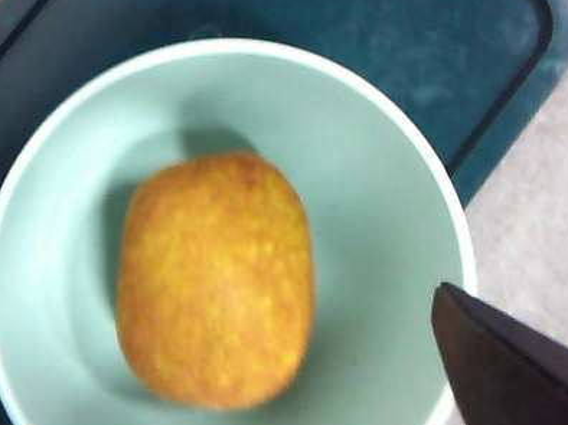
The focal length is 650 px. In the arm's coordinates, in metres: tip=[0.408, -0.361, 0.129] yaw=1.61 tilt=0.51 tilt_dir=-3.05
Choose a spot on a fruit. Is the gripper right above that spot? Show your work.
Fruit: pixel (216, 283)
Where the gripper would land: (204, 289)
Offset right in the image ≈ 0.003 m
Offset up in the image ≈ 0.001 m
Image right, in the arm's axes = (cos(yaw), sin(yaw)) = (cos(1.61), sin(1.61)) = (-0.039, 0.999)
Image up, in the arm's axes = (-sin(yaw), cos(yaw)) = (-0.999, -0.039)
Move = offset right × image right + offset up × image up = 0.003 × (-0.039, 0.999) + 0.001 × (-0.999, -0.039) = (-0.001, 0.003) m
Goal = tip + move = (0.408, -0.361) + (-0.001, 0.003) = (0.407, -0.358) m
Length of the move = √((-0.001)² + 0.003²) = 0.003 m
Lined up (within 0.02 m)? 0.003 < 0.02, so yes
